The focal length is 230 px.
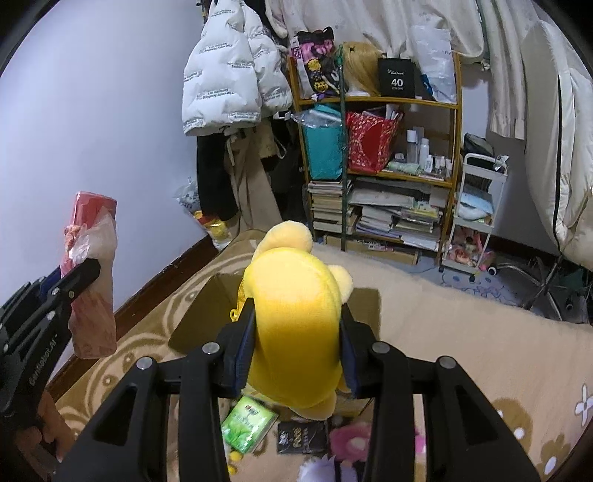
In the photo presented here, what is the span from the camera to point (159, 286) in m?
1.129

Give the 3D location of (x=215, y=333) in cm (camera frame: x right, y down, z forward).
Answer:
(-13.1, 14.2, 33.6)

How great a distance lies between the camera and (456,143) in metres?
0.638

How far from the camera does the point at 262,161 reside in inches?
41.22

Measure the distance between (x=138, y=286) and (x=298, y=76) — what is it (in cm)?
130.9

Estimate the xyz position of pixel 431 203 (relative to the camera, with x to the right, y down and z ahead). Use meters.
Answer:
(0.619, -0.195, 0.903)

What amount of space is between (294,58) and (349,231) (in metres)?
0.848

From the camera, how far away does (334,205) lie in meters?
1.047

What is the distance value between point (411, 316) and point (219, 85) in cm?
87.0

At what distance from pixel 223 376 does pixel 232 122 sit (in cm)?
80.7

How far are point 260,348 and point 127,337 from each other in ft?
1.653

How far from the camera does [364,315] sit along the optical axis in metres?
0.306

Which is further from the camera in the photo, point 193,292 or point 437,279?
point 437,279

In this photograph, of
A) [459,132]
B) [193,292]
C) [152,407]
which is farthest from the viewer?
[459,132]

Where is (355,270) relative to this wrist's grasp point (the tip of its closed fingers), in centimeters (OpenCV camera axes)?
(12.8, 1.5, 35.0)

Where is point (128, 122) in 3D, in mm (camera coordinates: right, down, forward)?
(-798, -590, 754)

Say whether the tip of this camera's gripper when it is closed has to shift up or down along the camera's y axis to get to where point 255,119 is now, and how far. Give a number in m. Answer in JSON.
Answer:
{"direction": "up", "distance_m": 0.491}

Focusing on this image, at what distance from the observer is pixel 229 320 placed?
14.90 inches

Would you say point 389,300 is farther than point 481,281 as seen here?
No

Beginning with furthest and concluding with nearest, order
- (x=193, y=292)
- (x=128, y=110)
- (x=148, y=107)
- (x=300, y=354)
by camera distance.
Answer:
(x=148, y=107)
(x=128, y=110)
(x=193, y=292)
(x=300, y=354)

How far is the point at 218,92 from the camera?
0.630m

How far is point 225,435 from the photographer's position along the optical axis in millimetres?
213

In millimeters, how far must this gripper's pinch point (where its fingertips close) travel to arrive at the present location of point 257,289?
35

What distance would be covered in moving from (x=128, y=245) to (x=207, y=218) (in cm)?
45.5

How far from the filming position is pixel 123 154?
2.598ft

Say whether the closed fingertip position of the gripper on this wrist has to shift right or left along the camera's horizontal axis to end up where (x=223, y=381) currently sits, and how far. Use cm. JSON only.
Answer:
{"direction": "left", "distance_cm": 2.4}

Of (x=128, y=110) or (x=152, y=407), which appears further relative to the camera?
(x=128, y=110)
